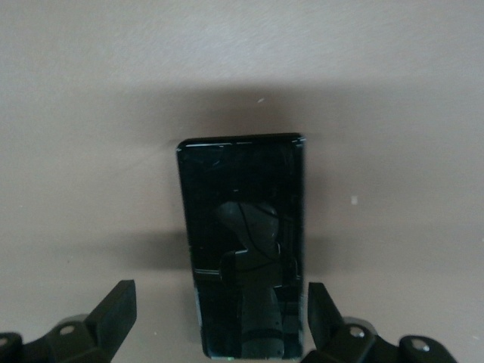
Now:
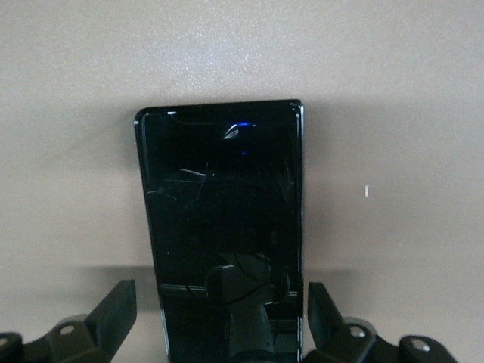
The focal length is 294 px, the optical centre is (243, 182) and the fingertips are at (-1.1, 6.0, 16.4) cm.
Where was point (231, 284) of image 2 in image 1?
[244, 268]
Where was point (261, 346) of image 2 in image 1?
[270, 325]
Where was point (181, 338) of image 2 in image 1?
[210, 313]
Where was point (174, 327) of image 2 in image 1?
[205, 304]
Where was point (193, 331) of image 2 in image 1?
[220, 307]
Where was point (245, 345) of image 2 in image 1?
[256, 324]
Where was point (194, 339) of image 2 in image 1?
[221, 313]
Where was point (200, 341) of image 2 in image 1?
[225, 314]
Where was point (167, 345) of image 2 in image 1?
[200, 320]
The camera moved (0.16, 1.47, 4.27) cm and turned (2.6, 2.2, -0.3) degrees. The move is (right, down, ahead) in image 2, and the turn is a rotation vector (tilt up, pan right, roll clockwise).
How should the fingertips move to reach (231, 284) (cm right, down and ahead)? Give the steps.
Match in image 1: (244, 268)
Lens distortion: small
With the camera's turn undone = (244, 268) rotated by (-2.6, -2.2, 0.3) degrees = (232, 283)
Parallax in x = 232 - 231 = 1 px, too small to triangulate
Depth: about 13.6 cm
Right of the camera = (x - centre x) * depth / focal length = (231 - 243) * 13.6 / 294 = -0.6 cm
Down from the camera = (y - centre y) * depth / focal length = (284 - 182) * 13.6 / 294 = 4.7 cm
From the fingertips = (right, down, depth) - fingertips = (-0.6, 4.7, 13.6) - (-1.1, 6.0, 16.4) = (0.5, -1.3, -2.8) cm
Is that point where the fingertips would close? maybe
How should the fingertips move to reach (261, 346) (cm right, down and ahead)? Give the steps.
Match in image 1: (270, 325)
Lens distortion: small
With the camera's turn undone = (270, 325) rotated by (-2.6, -2.2, 0.3) degrees = (258, 342)
Parallax in y = 342 - 346 = -4 px, too small to triangulate
Depth: about 14.5 cm
Right of the camera = (x - centre x) * depth / focal length = (261 - 243) * 14.5 / 294 = 0.9 cm
Down from the camera = (y - centre y) * depth / focal length = (346 - 182) * 14.5 / 294 = 8.1 cm
From the fingertips = (right, down, depth) - fingertips = (0.9, 8.1, 14.5) - (-1.1, 6.0, 16.4) = (2.0, 2.1, -1.9) cm
Is that point where the fingertips would close? no
